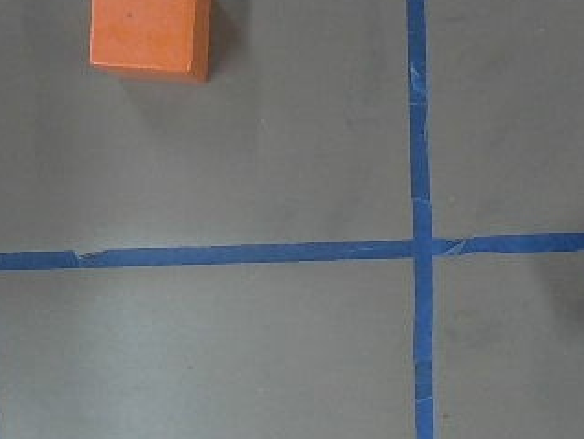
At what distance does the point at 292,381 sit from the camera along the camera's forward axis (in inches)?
18.54

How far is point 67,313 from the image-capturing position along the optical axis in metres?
0.48

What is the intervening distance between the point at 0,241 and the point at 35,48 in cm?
10.7

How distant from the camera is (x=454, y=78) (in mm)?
459

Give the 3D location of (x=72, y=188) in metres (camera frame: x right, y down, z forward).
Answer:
(-0.120, -0.017, 0.474)

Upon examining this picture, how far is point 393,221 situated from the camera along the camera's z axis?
18.27 inches

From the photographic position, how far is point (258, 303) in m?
0.47

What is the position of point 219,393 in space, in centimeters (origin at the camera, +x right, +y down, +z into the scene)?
(-4.1, 9.8, 47.4)

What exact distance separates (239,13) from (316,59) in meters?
0.05

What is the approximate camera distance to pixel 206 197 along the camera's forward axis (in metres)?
0.47

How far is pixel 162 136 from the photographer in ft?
1.54

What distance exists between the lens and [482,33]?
45.7 cm

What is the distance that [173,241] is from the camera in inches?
18.57

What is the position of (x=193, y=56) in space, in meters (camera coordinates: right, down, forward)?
(-0.047, -0.079, 0.423)

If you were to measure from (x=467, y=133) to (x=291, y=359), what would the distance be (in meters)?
0.16

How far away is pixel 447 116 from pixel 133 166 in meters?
0.17

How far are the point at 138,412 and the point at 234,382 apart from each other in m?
0.06

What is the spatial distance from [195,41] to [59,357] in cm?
19.2
